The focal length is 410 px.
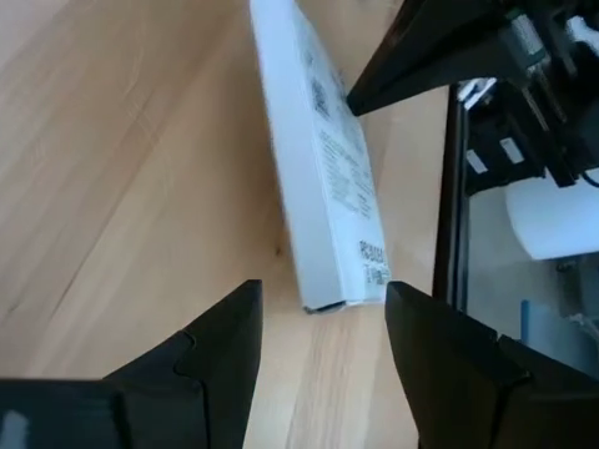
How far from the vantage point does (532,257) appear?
3128mm

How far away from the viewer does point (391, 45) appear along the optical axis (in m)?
0.191

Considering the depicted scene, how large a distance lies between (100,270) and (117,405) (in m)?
0.091

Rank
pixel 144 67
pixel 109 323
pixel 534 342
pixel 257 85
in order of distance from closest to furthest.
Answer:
pixel 109 323 → pixel 144 67 → pixel 257 85 → pixel 534 342

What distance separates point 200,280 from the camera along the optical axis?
0.456 feet

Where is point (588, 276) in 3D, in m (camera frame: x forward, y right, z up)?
(3.305, 2.280, -0.411)

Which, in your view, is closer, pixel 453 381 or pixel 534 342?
pixel 453 381

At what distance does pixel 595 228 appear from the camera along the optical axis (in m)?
2.808

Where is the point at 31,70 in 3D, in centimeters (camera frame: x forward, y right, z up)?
(11.4, -7.9, 4.6)

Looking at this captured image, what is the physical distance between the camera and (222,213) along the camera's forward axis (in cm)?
15.3

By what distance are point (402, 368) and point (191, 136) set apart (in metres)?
0.109

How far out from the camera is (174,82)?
0.150 m

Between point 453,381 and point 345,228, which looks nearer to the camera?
point 453,381

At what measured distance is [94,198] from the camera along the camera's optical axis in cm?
11.9

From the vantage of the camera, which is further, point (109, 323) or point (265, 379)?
point (265, 379)

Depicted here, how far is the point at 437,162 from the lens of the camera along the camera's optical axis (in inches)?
12.24

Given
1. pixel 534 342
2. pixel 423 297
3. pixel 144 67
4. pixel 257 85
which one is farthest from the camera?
pixel 534 342

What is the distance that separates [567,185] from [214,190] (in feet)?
1.851

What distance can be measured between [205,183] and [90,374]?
7.5 centimetres

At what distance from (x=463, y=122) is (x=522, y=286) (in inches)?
112.28

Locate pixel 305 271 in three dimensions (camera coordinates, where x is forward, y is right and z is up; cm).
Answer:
(13.4, 0.2, -1.5)

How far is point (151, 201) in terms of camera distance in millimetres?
132
